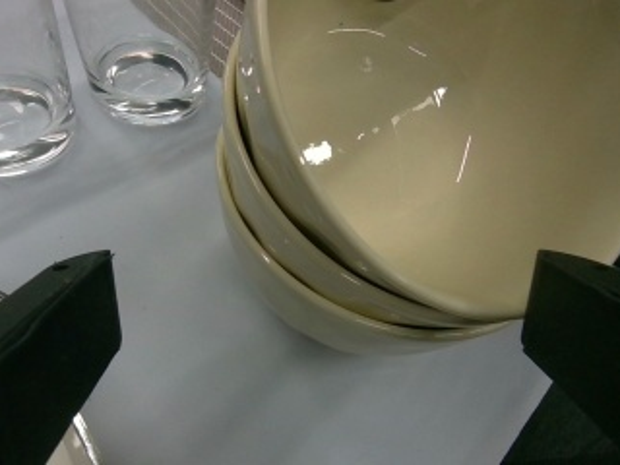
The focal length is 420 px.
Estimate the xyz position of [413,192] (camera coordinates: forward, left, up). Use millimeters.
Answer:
(165, -40, 15)

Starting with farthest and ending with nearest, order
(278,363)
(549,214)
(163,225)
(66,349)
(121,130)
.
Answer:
1. (121,130)
2. (163,225)
3. (278,363)
4. (549,214)
5. (66,349)

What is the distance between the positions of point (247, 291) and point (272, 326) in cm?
1.9

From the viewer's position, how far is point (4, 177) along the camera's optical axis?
0.609ft

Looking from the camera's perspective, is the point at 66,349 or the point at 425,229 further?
the point at 425,229

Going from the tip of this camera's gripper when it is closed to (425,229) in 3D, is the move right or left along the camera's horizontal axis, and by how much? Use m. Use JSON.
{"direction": "right", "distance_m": 0.040}

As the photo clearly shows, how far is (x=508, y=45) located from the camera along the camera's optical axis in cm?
15.3

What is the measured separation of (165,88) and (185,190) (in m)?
0.05

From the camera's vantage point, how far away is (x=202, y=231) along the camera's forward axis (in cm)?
19.4

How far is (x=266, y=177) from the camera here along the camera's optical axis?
0.10 meters

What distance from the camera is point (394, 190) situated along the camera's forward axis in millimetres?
164

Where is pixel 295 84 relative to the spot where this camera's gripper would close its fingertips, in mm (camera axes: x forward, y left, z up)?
(39, 8, 61)

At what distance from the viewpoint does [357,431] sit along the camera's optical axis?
0.523ft

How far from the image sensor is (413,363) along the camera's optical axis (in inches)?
7.09

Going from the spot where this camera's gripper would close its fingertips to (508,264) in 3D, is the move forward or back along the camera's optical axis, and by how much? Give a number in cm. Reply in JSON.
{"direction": "forward", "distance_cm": 2.6}

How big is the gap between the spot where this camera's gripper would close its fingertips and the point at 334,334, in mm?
26

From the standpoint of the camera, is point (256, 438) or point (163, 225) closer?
point (256, 438)

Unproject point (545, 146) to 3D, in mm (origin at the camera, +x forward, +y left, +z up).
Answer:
(153, -83, 30)

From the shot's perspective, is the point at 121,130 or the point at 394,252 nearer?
the point at 394,252

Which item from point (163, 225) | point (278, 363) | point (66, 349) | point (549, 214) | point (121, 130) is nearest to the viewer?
point (66, 349)

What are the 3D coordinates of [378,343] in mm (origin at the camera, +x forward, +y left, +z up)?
(123, -20, -32)

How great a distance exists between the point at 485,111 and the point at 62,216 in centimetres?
18.3

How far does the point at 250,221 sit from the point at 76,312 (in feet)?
0.17

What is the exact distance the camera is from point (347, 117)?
6.41 inches

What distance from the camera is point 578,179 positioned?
14.4cm

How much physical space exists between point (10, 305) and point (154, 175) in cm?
15.1

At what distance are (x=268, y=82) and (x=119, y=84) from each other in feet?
0.50
